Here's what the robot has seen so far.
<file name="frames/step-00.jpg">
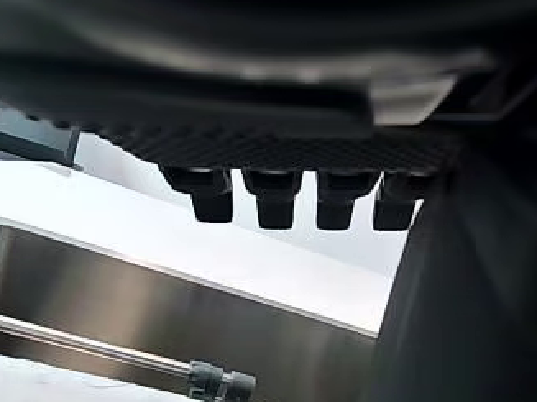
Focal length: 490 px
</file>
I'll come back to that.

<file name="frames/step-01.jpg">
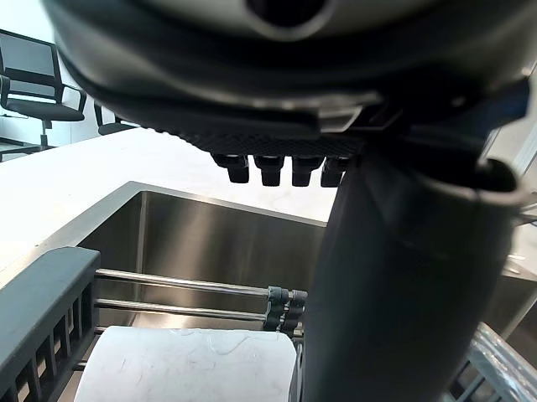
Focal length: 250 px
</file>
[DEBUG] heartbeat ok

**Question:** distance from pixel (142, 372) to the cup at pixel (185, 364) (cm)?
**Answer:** Estimated: 2.1 cm.

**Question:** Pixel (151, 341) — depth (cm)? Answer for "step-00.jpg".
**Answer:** Maybe 40.3 cm.

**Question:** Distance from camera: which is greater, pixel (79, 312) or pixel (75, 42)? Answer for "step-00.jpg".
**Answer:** The more distant is pixel (79, 312).

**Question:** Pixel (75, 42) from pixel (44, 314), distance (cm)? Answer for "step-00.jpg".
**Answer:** Approximately 38.8 cm.

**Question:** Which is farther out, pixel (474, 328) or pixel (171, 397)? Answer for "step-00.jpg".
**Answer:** Looks like pixel (171, 397).

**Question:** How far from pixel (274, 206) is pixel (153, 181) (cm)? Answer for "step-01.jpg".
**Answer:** Just about 20.0 cm.

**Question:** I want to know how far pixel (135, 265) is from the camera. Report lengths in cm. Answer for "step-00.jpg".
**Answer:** Close to 41.2 cm.

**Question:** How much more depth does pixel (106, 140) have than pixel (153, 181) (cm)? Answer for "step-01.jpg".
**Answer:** Looks like 11.6 cm.

